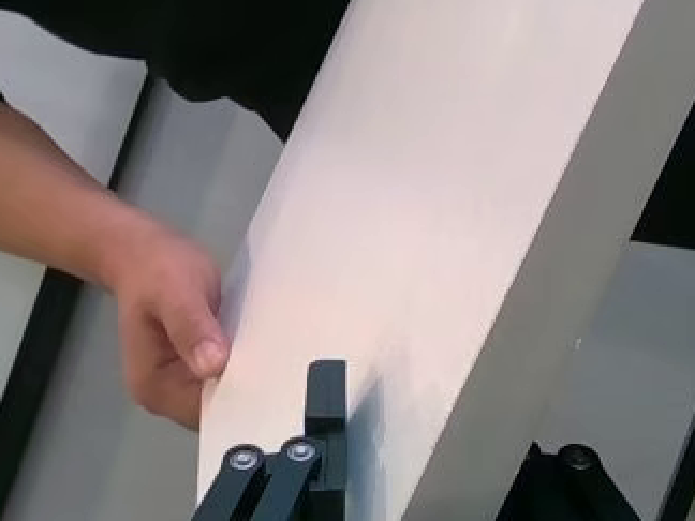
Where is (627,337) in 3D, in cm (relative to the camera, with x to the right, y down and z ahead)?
(50.4, 13.6, 153.3)

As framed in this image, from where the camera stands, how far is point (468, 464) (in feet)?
0.457

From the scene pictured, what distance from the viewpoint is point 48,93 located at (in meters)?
1.261

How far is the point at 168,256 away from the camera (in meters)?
0.445

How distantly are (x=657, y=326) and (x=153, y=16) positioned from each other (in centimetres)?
123.7

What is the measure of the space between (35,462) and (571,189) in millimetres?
1391

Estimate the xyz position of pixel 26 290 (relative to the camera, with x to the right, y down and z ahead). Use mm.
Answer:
(-490, 44, 1297)

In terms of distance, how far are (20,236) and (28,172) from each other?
0.128 ft

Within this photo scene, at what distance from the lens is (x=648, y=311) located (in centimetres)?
152.5

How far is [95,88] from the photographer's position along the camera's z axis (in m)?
1.271

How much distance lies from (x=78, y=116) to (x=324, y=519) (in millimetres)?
1227

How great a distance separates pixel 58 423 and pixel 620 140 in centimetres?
136.0

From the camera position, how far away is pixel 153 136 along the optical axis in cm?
130.6

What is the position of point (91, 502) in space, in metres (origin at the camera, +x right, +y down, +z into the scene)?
(-0.412, 0.386, 1.402)

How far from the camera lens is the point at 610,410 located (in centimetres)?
155.5

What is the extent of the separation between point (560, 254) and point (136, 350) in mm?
341

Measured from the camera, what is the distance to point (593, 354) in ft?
5.052

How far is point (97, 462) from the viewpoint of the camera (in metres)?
1.387
